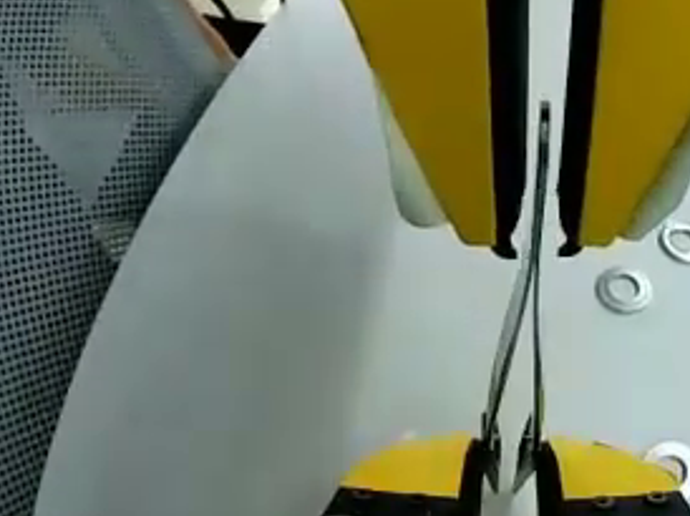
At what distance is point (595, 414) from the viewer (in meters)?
0.14

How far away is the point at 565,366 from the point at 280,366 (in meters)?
0.09

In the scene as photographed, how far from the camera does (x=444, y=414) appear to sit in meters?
0.15

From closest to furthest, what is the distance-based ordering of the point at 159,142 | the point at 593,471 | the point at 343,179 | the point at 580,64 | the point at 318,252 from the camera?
the point at 580,64, the point at 593,471, the point at 318,252, the point at 343,179, the point at 159,142

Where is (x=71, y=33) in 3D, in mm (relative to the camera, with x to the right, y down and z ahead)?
(-137, -95, 212)

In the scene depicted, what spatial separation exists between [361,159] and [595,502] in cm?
17.2

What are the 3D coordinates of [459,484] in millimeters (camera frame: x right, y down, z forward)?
(18, 40, 86)

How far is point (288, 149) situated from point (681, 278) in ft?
0.56

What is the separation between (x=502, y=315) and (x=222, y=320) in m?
0.10

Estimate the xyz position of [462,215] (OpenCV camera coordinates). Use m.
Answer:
(0.012, -0.004, 0.053)

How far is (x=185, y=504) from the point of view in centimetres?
14.8

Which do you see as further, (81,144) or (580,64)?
(81,144)

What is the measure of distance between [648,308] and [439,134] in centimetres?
14.4

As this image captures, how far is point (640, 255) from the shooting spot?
0.17m

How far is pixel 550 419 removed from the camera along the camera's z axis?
14.4cm

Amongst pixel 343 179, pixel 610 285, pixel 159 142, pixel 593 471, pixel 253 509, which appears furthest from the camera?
pixel 159 142

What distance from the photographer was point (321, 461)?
15.0 cm

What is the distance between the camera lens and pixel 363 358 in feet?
0.55

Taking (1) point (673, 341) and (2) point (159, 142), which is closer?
(1) point (673, 341)

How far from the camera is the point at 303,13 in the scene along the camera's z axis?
31.0cm

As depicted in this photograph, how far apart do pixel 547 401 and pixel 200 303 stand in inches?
4.86

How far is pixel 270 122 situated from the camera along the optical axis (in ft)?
0.81

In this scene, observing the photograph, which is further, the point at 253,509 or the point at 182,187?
the point at 182,187
